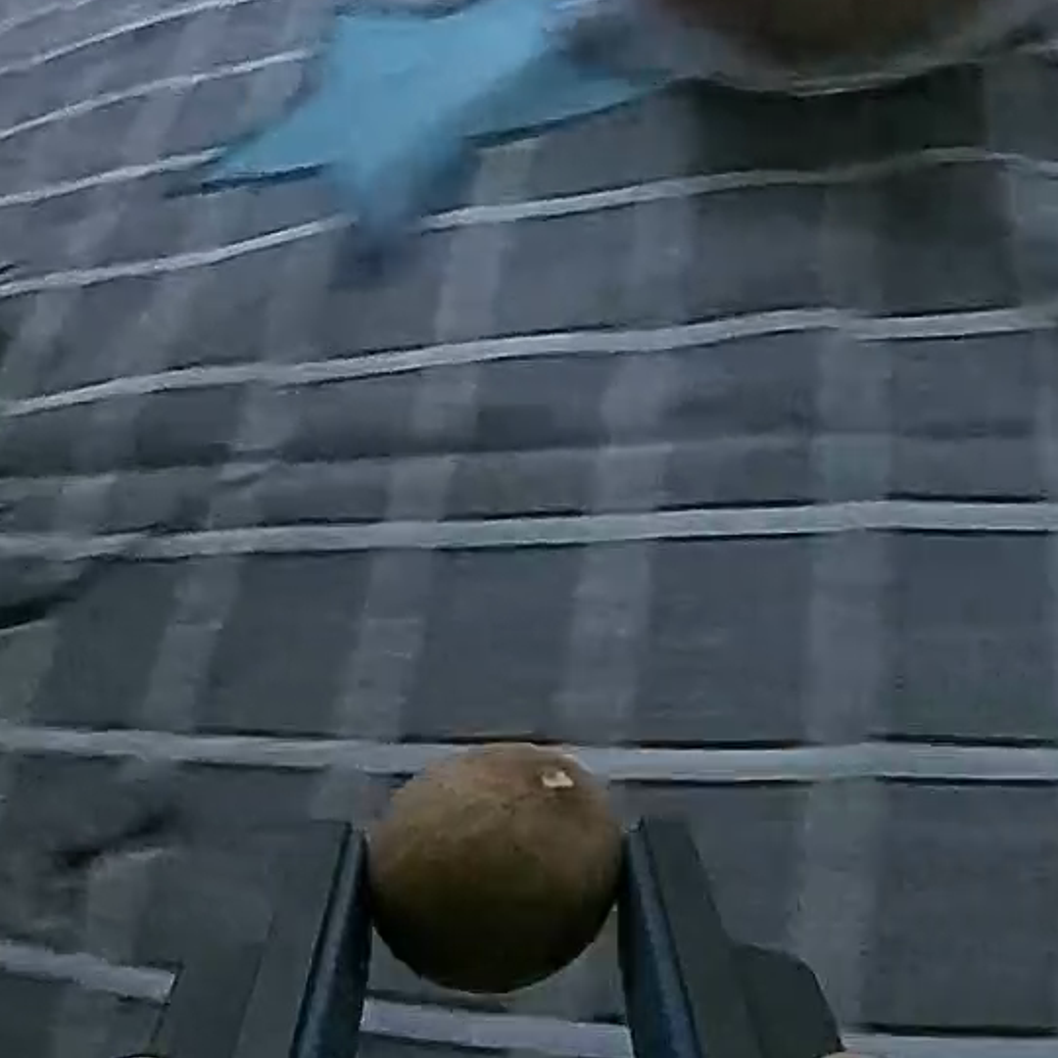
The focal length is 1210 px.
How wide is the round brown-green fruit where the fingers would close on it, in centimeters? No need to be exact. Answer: 2 centimeters.
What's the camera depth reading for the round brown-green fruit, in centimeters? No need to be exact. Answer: 10 centimeters.
